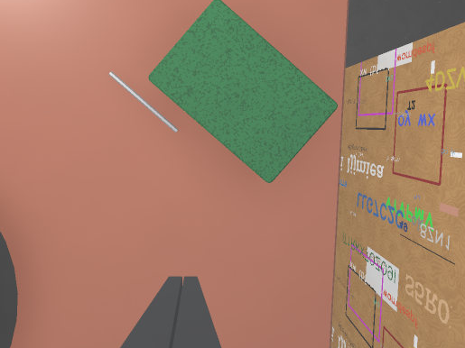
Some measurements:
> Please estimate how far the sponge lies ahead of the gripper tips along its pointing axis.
0.101 m
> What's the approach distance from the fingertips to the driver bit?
0.127 m
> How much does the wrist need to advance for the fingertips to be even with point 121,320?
0.132 m
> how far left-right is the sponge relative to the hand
Right 0.033 m
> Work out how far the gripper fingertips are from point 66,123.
0.173 m
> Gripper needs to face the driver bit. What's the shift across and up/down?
Left 0.038 m, up 0.081 m
